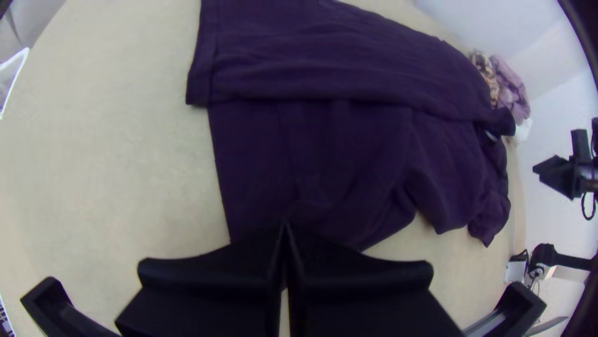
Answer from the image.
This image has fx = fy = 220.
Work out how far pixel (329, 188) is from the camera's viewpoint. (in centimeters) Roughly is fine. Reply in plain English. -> 14 cm from the camera.
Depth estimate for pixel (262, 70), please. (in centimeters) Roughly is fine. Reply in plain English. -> Close to 15 cm.
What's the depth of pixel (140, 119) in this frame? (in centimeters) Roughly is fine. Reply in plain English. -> Estimated at 13 cm.
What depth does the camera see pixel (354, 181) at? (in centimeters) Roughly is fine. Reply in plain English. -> Pixel (354, 181) sits about 15 cm away.
